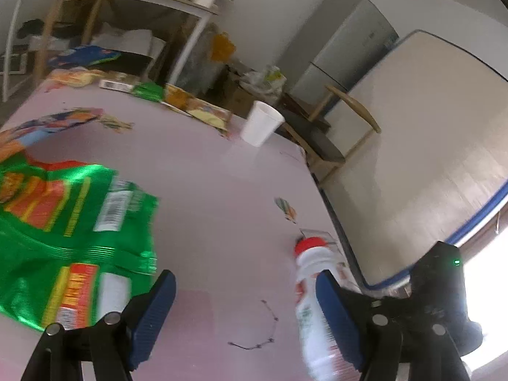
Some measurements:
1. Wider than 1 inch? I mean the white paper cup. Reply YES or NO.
YES
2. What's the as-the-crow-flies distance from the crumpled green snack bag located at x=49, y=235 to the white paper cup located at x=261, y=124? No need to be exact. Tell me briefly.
Estimated: 16 inches.
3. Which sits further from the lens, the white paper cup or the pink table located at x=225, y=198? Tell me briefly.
Farther: the white paper cup
